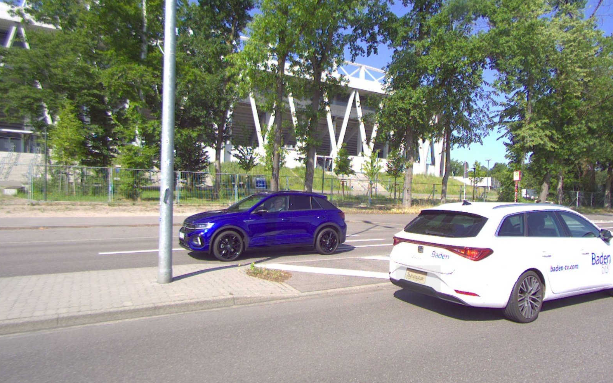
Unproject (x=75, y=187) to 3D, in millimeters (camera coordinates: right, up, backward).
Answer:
(-17459, 297, -29298)

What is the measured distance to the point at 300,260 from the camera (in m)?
8.21

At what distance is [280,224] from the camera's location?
29.6 feet

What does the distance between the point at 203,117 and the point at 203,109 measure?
58 cm

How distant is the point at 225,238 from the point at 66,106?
23785 mm

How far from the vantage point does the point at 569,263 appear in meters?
5.10

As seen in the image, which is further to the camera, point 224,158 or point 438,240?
point 224,158

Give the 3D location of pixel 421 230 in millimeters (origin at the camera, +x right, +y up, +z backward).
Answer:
(1296, -428, -4294)

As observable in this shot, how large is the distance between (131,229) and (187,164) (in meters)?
22.9

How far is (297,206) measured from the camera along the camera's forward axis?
9883 mm

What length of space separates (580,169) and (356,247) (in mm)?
63252

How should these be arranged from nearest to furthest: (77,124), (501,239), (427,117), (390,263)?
(390,263) → (501,239) → (427,117) → (77,124)

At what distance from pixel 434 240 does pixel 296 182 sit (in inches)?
2269

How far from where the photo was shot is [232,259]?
8.42m

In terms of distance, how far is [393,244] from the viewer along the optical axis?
4.07m

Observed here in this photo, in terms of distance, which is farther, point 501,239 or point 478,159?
point 478,159

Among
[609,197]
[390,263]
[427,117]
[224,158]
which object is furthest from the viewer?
[224,158]

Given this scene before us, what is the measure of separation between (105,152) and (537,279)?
31.2 meters

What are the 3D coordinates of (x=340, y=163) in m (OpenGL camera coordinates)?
(3.62, 2.77, -40.24)

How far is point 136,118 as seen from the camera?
80.7 feet

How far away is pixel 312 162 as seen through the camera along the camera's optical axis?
23.9m

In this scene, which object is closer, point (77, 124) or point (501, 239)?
point (501, 239)

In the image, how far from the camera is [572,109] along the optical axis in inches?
1260
